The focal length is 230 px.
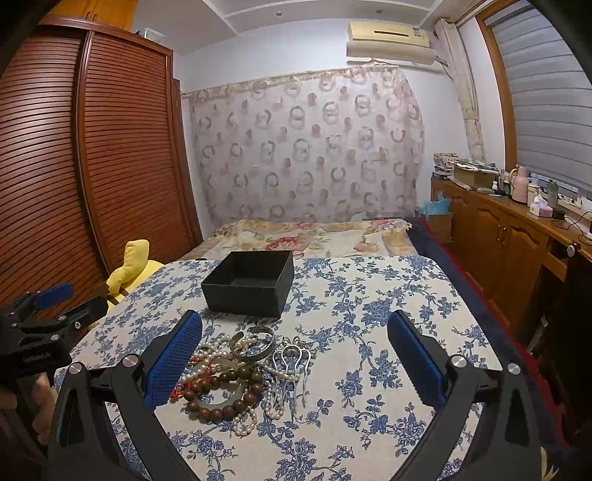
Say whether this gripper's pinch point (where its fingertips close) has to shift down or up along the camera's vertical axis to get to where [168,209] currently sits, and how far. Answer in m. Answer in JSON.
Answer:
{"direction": "up", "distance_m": 0.281}

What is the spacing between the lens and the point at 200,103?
1.900 meters

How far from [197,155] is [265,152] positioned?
76.6 centimetres

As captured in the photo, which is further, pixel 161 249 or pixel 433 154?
pixel 433 154

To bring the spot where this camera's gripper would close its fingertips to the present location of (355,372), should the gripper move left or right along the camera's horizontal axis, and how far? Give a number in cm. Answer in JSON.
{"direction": "right", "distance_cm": 6.9}

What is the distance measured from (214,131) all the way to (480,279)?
2.711 metres

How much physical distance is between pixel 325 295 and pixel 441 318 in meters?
0.201

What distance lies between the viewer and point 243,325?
1.096 feet

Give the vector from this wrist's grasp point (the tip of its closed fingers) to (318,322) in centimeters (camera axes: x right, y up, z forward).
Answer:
(3.4, -7.1, 19.5)

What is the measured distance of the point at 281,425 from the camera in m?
0.179

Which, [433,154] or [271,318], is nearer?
[271,318]

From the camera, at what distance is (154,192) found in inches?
42.35

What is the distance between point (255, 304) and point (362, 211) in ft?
6.720

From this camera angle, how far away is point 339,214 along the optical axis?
2246 mm

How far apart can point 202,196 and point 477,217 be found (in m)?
2.586

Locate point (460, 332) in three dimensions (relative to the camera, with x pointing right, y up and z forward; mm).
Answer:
(237, -118, 246)

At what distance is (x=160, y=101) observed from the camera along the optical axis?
99.4 cm

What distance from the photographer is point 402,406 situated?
0.176m

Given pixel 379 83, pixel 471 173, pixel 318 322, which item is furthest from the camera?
pixel 379 83

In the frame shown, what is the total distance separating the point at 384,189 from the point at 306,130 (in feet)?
3.119

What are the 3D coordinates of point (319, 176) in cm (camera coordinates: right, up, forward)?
(23.6, 70.6, 211.5)

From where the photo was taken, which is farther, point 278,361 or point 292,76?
point 292,76

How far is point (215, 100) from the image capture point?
1.887m

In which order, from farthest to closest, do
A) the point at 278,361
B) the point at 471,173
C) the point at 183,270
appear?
the point at 471,173
the point at 183,270
the point at 278,361

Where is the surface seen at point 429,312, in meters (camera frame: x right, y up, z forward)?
(0.208, -0.096, 0.300)

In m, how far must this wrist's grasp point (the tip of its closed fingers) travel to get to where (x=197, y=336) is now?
0.058

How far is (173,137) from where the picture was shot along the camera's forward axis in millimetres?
1175
